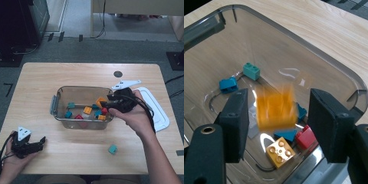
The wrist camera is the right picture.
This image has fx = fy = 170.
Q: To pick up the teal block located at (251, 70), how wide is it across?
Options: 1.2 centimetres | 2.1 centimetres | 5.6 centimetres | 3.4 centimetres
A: 3.4 centimetres
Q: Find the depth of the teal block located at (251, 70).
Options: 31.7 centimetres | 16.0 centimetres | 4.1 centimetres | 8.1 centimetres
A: 31.7 centimetres
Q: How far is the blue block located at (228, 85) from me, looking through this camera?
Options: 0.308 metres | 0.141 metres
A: 0.308 metres
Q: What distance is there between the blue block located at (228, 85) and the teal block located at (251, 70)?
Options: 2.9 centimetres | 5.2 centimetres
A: 5.2 centimetres
